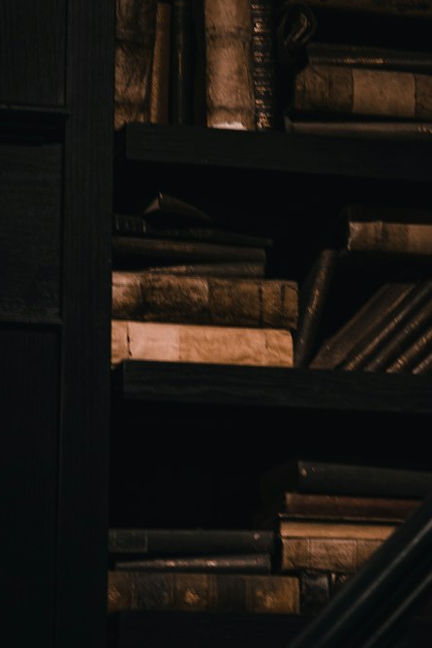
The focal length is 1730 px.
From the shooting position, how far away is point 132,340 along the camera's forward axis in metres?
2.32

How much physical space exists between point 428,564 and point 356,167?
105 cm

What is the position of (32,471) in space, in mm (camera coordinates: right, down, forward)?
(-226, 181, 2172)

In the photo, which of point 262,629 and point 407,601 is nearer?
point 407,601

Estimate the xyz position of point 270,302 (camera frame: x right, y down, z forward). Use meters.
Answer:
(0.08, -0.03, 2.39)

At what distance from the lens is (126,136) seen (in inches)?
92.0

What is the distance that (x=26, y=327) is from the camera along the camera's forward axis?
86.7 inches

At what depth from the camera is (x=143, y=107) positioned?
95.2 inches

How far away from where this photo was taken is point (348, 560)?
7.67ft

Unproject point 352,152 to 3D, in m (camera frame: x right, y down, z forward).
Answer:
(0.19, -0.24, 2.42)

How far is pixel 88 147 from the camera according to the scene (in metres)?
2.26

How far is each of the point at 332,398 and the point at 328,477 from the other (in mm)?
113

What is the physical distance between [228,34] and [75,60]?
27 cm

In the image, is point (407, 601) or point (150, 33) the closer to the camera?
point (407, 601)

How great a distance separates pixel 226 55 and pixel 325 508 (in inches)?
25.4

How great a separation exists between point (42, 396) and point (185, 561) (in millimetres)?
307

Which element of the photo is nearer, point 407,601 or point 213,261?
point 407,601

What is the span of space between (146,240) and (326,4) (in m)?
0.45

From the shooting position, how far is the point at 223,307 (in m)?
2.38

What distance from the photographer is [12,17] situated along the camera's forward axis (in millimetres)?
2248

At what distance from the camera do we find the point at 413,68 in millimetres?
2519
